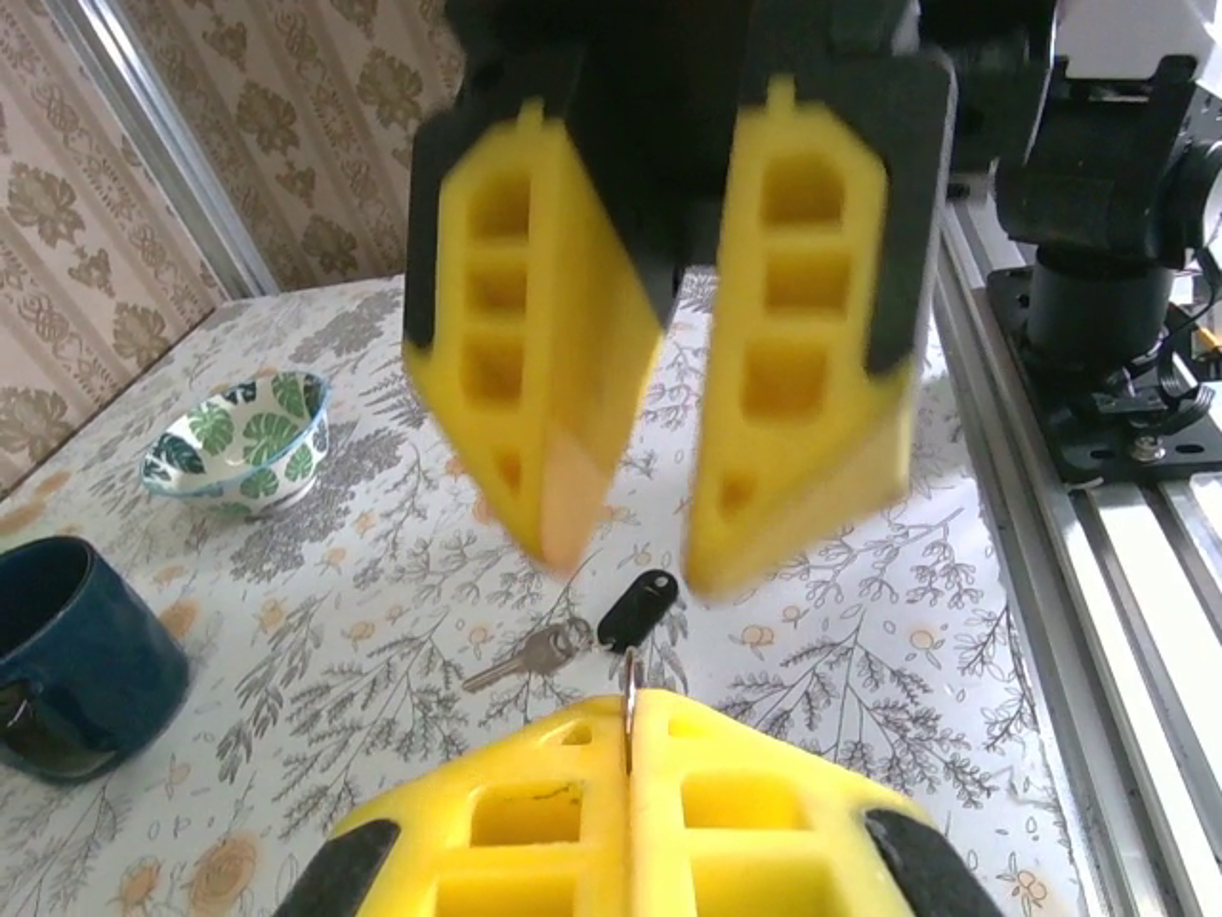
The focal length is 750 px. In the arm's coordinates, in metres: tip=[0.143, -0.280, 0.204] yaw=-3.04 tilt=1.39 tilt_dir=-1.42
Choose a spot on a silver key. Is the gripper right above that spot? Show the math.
Silver key: pixel (526, 656)
Spot straight below the gripper: below the picture
Gap right in the picture ≈ -0.094 m
Gap up in the picture ≈ 0.168 m
Picture right, in the arm's axes = (cos(yaw), sin(yaw)) = (cos(-3.04), sin(-3.04)) = (-0.995, -0.101)
Picture up, in the arm's axes = (-sin(yaw), cos(yaw)) = (0.101, -0.995)
Move = gap right × picture right + gap up × picture up = -0.094 × (-0.995, -0.101) + 0.168 × (0.101, -0.995) = (0.110, -0.158) m
New position = tip + move = (0.143, -0.280) + (0.110, -0.158) = (0.253, -0.438) m
Length of the move = √(0.110² + (-0.158)²) = 0.193 m
Lined up (within 0.02 m)? 0.193 ≥ 0.02, so no
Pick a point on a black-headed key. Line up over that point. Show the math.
Black-headed key: pixel (636, 608)
Spot straight below the gripper: below the picture
Gap right in the picture ≈ -0.039 m
Gap up in the picture ≈ 0.180 m
Picture right, in the arm's axes = (cos(yaw), sin(yaw)) = (cos(-3.04), sin(-3.04)) = (-0.995, -0.101)
Picture up, in the arm's axes = (-sin(yaw), cos(yaw)) = (0.101, -0.995)
Move = gap right × picture right + gap up × picture up = -0.039 × (-0.995, -0.101) + 0.180 × (0.101, -0.995) = (0.057, -0.175) m
New position = tip + move = (0.143, -0.280) + (0.057, -0.175) = (0.200, -0.455) m
Length of the move = √(0.057² + (-0.175)²) = 0.184 m
Already lined up (within 0.02 m)? 0.184 ≥ 0.02, so no
